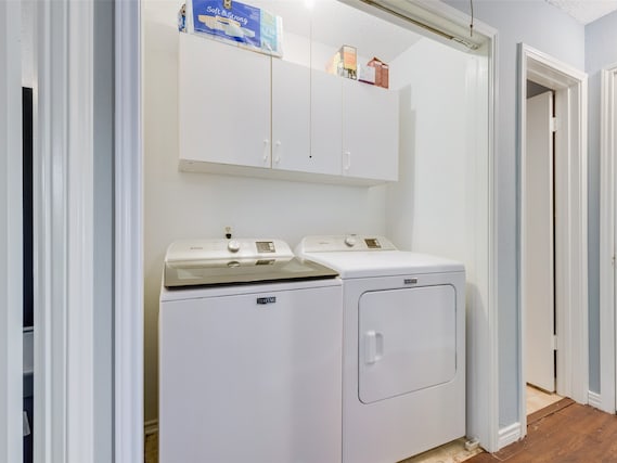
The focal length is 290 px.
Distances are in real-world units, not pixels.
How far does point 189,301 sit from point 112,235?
1.44 ft

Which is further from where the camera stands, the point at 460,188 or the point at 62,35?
the point at 460,188

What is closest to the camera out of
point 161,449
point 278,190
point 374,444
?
point 161,449

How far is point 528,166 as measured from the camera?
2253mm

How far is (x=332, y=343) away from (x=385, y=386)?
0.38 meters

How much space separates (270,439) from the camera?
1.20 m

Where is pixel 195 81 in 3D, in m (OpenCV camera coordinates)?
(-0.58, -0.77, 1.50)

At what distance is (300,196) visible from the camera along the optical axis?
2121 millimetres

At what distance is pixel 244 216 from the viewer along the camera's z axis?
6.38 ft

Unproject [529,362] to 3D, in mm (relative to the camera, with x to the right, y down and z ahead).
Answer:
(1733, 1028, 2294)

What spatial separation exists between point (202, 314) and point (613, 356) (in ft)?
8.25

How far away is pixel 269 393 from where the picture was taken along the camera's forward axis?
3.93ft

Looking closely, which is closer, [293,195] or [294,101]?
[294,101]

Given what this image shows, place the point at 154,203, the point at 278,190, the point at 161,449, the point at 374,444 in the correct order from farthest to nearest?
the point at 278,190 → the point at 154,203 → the point at 374,444 → the point at 161,449

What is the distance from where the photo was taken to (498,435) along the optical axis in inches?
62.5

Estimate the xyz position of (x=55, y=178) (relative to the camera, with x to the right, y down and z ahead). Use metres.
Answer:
(-0.55, -0.12, 0.63)

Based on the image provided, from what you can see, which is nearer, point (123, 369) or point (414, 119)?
point (123, 369)

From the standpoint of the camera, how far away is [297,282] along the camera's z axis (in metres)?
1.28

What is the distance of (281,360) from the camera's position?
4.03 ft

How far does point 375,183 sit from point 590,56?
5.36 ft

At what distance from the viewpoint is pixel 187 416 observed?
1075 millimetres

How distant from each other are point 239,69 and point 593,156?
234 centimetres

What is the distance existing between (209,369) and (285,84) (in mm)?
1531
